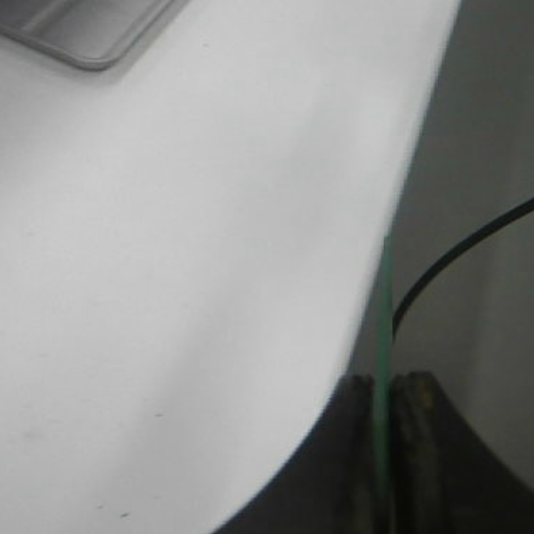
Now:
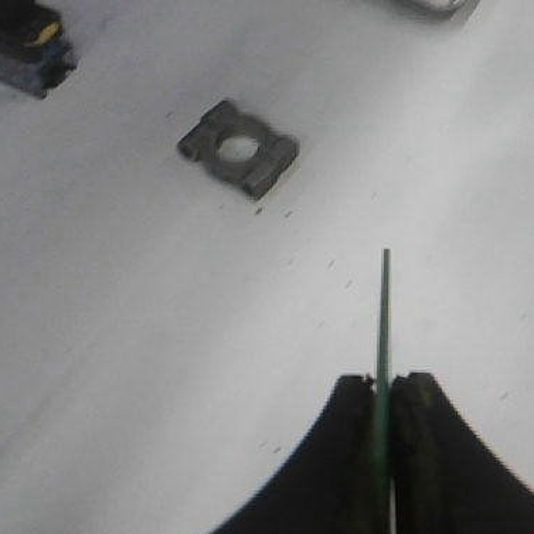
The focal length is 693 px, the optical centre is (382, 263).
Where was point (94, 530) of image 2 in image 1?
out of view
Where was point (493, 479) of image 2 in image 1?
on the gripper
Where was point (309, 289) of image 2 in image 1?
out of view
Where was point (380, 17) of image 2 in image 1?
[16, 66]
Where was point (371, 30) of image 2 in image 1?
[3, 80]
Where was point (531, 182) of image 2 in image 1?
[189, 263]
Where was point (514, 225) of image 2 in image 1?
[165, 316]
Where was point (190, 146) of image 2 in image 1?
out of view
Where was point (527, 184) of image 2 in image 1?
[184, 266]
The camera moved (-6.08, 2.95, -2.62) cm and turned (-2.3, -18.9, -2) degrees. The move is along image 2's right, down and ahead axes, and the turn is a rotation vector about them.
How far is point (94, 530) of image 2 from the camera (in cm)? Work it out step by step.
In image 1: out of view, so can't triangulate
Depth by eye ≈ 26.6 cm
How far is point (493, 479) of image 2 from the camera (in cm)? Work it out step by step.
In image 1: it moves with the camera, so can't triangulate
Depth by eye ≈ 8.4 cm
